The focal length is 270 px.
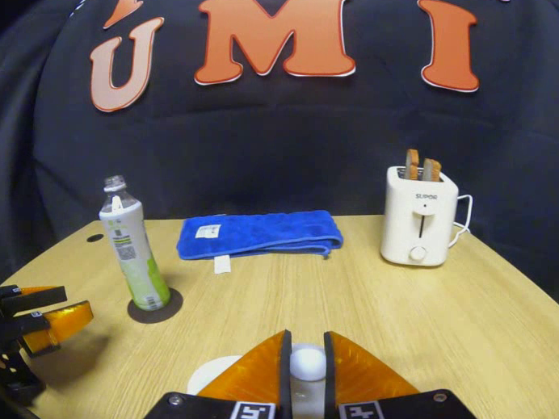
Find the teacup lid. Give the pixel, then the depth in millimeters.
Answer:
(306, 364), 110 millimeters

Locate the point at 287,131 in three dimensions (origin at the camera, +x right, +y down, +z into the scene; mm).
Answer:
(16, -216, 608)

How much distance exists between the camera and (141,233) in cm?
29.2

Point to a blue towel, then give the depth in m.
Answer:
(257, 234), 0.565 m

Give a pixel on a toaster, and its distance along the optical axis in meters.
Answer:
(419, 217), 0.405 meters

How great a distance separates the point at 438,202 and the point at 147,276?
470mm

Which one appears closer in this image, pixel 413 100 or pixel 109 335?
pixel 109 335

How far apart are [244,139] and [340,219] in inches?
13.86

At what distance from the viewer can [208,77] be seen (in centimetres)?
55.6

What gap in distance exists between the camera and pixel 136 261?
0.29 metres

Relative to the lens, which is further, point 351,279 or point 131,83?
point 131,83

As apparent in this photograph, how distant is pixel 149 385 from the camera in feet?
0.65

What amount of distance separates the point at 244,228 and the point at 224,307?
26.5 cm

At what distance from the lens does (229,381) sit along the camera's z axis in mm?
87

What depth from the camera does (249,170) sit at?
2.156 ft

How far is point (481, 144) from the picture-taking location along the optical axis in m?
0.53

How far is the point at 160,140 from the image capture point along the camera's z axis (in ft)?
2.07

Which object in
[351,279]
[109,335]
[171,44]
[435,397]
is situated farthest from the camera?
[171,44]

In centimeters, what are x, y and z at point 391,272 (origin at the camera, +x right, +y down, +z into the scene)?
(20.4, 13.0, 42.9)

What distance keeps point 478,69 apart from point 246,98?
2.052 feet
